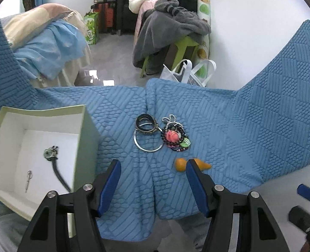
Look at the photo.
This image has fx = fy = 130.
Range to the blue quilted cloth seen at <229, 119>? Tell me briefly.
Close to 14.6 in.

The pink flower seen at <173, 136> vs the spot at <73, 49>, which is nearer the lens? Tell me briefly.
The pink flower seen at <173, 136> is closer.

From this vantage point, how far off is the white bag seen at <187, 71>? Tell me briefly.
The depth is 18.7 in.

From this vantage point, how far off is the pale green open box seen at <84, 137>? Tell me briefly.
The camera is 6.4 in from the pale green open box seen at <84, 137>.

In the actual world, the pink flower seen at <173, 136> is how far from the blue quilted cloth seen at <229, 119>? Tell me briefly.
Approximately 9.1 in.

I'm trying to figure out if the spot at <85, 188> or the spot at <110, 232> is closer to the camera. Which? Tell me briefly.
Pretty sure it's the spot at <85, 188>.

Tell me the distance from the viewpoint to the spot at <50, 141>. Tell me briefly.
It's 9.0 in away.

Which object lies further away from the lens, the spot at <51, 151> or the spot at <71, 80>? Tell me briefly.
The spot at <71, 80> is further away.

